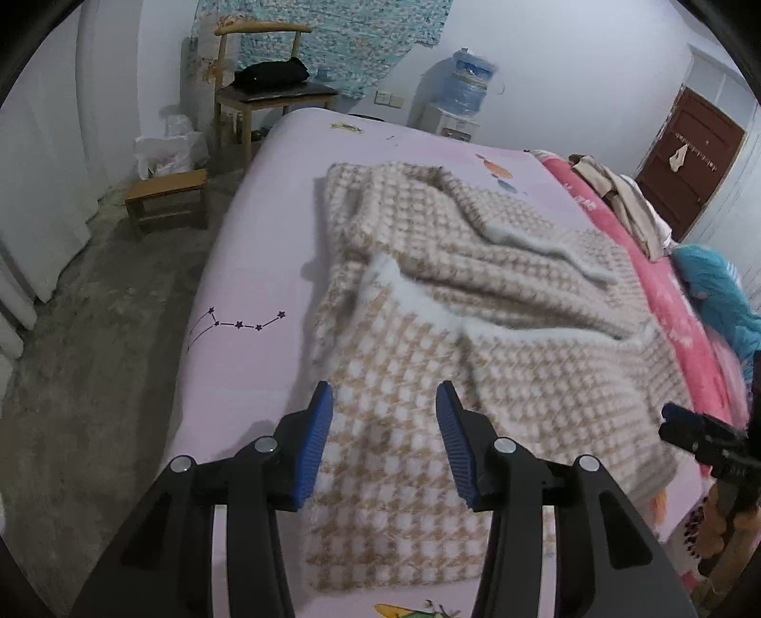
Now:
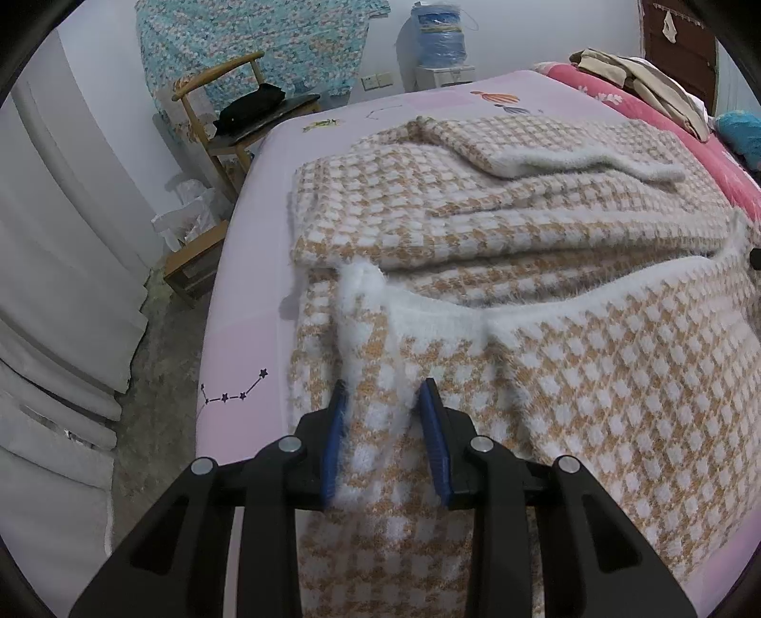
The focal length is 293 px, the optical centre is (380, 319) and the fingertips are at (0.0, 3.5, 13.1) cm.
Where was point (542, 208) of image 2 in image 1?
[509, 270]
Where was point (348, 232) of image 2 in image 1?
[386, 235]
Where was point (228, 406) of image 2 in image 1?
[241, 334]
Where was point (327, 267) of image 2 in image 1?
[363, 253]
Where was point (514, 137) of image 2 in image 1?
[505, 214]
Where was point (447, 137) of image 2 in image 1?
[458, 193]
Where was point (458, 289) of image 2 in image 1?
[445, 301]
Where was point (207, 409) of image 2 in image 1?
[216, 331]
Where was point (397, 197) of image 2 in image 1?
[419, 224]
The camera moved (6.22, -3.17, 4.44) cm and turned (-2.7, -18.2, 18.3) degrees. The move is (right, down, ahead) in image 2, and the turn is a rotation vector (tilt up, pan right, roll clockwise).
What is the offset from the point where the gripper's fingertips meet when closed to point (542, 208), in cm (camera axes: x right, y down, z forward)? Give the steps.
Match in image 1: (509, 270)
Lens distortion: too large to triangulate
Depth by eye ≈ 14.1 cm
Right of the camera ≈ 9.4 cm
Down from the camera ≈ -6.4 cm
From the fingertips = (right, down, depth) − fingertips = (9.4, -6.4, 14.1) − (0.0, 3.5, 13.1) = (9.4, -9.9, 1.0) cm
Is that point where the fingertips would close? no
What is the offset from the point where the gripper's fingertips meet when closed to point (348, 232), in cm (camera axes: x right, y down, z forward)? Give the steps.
Match in image 1: (386, 235)
Lens distortion: small
With the camera's turn undone = (386, 235) rotated by (2.7, 18.2, -18.3) degrees = (451, 203)
Parallax in x = 451 − 348 = 103 px
Pixels from centre = 451 − 380 = 71 px
Depth = (focal length × move right − pixels from centre × move ahead) ÷ parallax = (293 × 6.22 − 71 × 4.44) ÷ 103 = (1822.46 − 315.24) ÷ 103 = 1507.22 ÷ 103 = 14.6 cm
Right of the camera ≈ -1.6 cm
Down from the camera ≈ -4.5 cm
From the fingertips = (right, down, depth) − fingertips = (-1.6, -4.5, 14.6) − (0.0, 3.5, 13.1) = (-1.6, -8.0, 1.5) cm
Is that point where the fingertips would close? no
